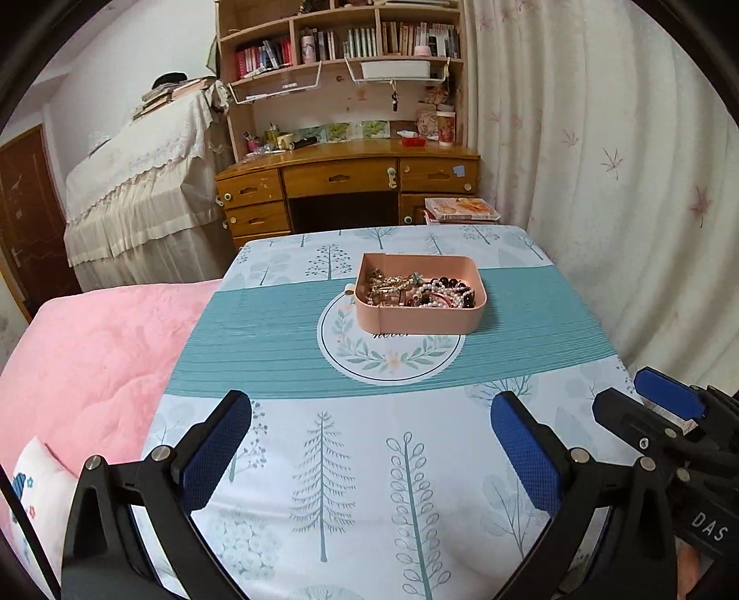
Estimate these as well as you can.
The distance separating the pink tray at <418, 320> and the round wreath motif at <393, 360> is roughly 61 millimetres.
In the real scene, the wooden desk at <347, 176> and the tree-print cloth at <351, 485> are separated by 1134 millimetres, point to point.
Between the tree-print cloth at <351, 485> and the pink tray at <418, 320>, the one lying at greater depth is the pink tray.
